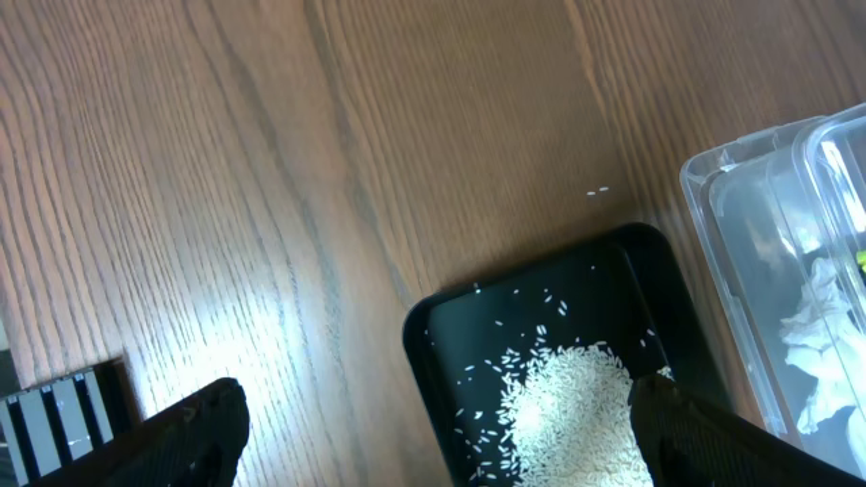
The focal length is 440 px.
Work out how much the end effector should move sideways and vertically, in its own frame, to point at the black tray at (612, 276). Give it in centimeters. 13 to the right and 9 down
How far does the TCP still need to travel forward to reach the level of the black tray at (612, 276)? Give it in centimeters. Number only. 21
